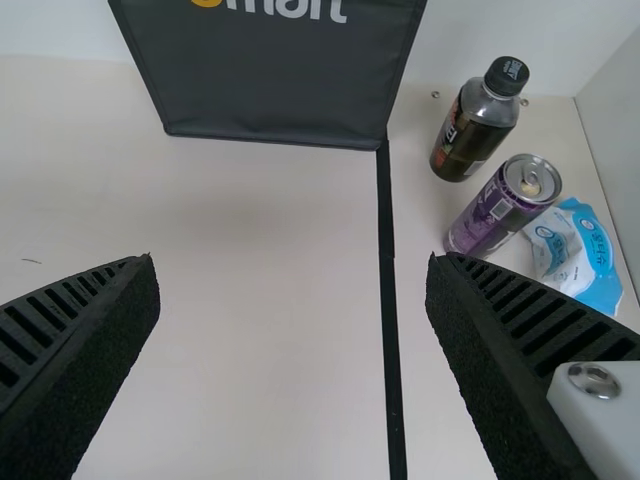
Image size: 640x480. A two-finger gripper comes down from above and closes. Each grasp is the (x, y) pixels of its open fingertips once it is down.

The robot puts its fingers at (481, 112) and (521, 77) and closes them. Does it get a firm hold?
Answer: Yes

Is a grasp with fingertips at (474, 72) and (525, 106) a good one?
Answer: Yes

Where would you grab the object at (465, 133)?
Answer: [[461, 74], [534, 109]]

